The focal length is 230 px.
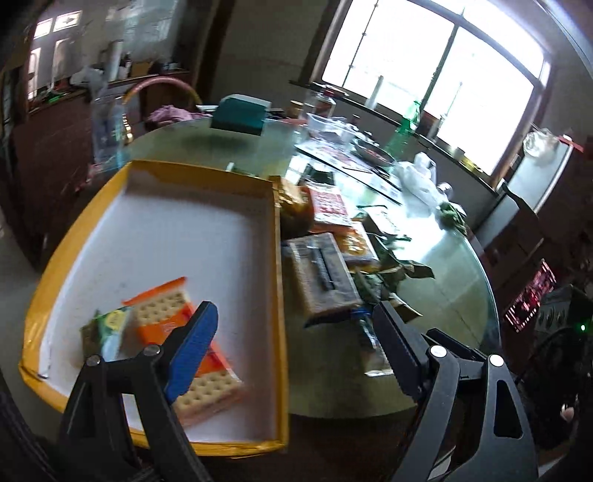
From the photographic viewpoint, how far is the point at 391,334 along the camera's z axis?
8.8 centimetres

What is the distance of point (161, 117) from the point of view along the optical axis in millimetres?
522

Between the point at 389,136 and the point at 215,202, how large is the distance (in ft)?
5.18

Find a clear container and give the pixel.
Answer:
[108, 126]

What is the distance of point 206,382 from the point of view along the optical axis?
0.14m

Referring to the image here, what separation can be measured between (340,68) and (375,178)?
1.41m

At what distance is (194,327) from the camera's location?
0.287 feet

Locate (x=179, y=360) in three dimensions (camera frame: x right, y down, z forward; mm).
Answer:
(-43, 44, 70)

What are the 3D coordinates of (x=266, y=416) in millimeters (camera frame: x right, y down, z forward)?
(-22, 140, 147)

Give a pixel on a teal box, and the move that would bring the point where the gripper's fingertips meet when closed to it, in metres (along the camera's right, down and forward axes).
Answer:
(239, 115), offset (-0.136, -0.358, 0.364)

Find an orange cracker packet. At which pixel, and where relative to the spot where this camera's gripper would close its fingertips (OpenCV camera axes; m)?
[159, 308], offset (-0.113, 0.019, 0.032)

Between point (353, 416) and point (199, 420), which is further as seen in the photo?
point (353, 416)

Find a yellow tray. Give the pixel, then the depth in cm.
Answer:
[178, 223], 25.8 cm

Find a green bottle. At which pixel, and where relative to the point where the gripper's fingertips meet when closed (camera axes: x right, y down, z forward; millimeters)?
(404, 130), offset (461, -512, 656)

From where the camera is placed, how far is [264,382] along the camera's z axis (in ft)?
0.55

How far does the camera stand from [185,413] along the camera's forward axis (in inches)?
4.55

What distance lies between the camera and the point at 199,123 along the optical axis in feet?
1.73

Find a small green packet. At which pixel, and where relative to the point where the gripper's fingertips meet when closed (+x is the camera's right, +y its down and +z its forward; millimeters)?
(106,326), offset (-143, 28, -10)

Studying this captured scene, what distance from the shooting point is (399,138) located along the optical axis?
0.82 metres

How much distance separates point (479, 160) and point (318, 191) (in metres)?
1.80

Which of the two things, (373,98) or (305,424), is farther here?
(373,98)

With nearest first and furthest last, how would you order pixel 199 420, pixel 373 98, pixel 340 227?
pixel 199 420 < pixel 340 227 < pixel 373 98

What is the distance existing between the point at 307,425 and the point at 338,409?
0.04m
